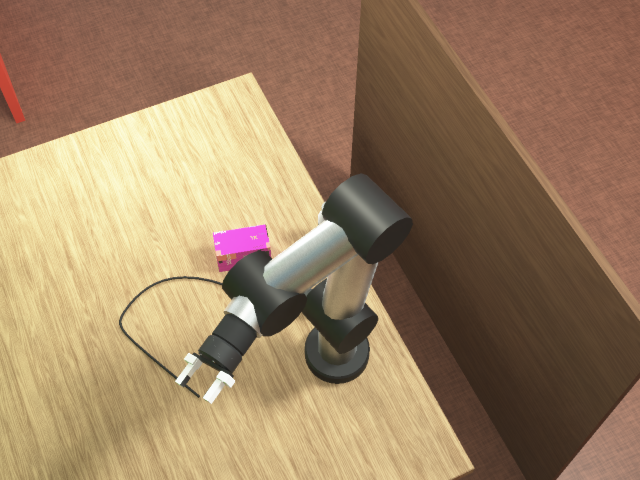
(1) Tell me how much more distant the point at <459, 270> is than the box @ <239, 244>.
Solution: approximately 0.40 m
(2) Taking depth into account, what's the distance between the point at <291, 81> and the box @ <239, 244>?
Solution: approximately 1.40 m
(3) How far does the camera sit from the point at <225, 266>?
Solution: approximately 2.00 m
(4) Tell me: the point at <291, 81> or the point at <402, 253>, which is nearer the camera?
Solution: the point at <402, 253>
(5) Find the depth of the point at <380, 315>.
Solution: approximately 1.97 m
